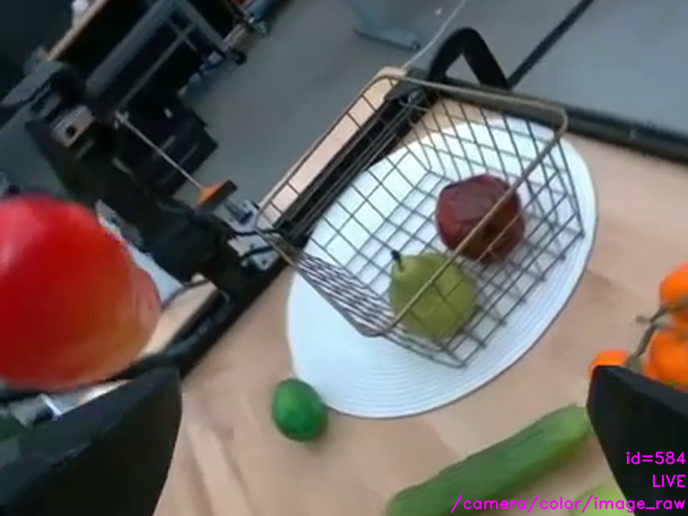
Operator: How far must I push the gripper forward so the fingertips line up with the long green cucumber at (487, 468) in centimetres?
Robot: I'd say 22.9 cm.
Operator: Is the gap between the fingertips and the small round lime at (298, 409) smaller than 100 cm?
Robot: Yes.
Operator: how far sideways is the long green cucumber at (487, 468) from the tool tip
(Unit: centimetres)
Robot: Probably 10.1 cm right.
